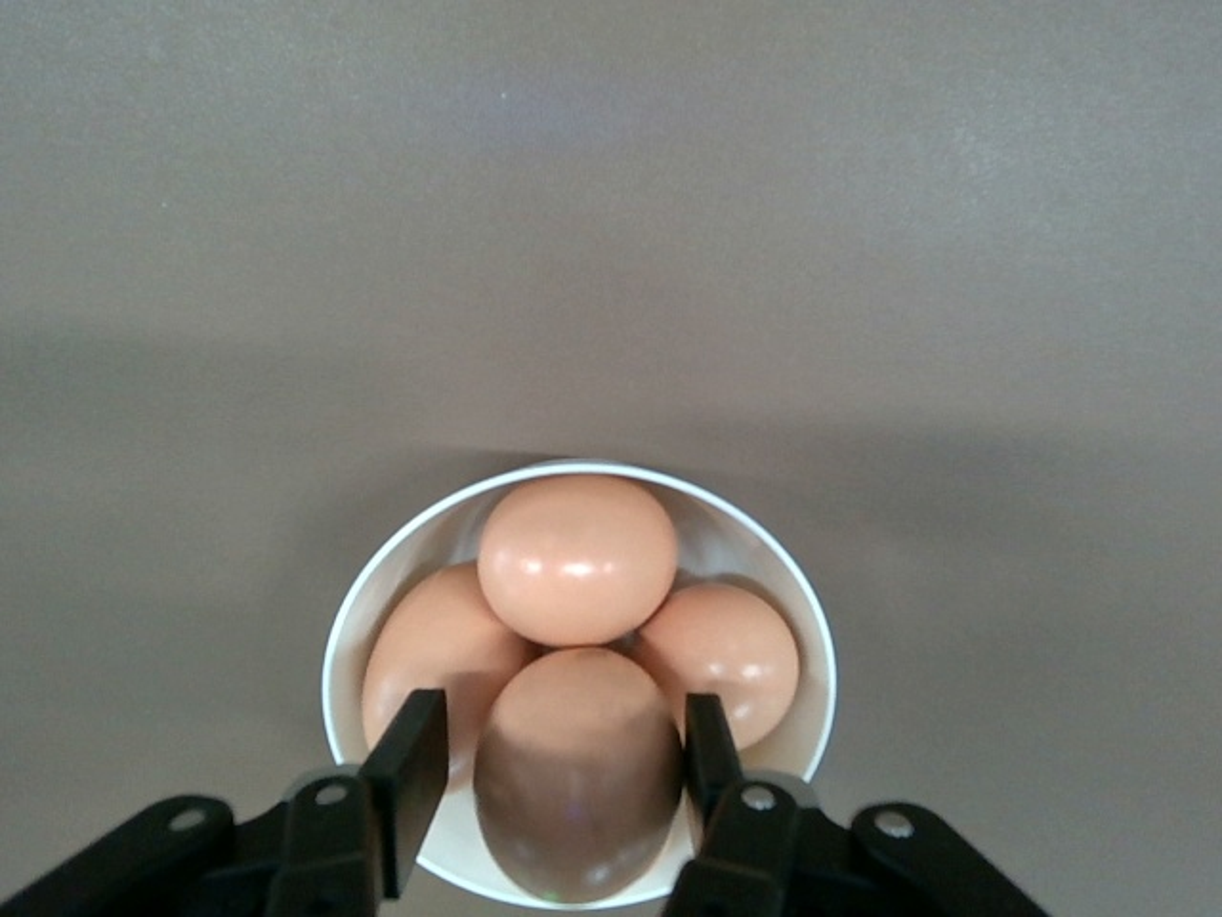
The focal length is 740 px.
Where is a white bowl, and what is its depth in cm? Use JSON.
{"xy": [722, 543], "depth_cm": 19.4}
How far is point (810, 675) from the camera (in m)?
0.178
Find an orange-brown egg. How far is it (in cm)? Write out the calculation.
Pixel: (718, 640)
Endpoints: (664, 605), (779, 720)
Span in pixels = sqrt((779 - 664)^2 + (720 - 605)^2) = 163 px
Physical span ≈ 3.7 cm
Depth = focal length * physical span / span in pixels = 740 * 3.7 / 163 = 16.8 cm
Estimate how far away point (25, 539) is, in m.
0.197
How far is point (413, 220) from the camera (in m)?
0.180
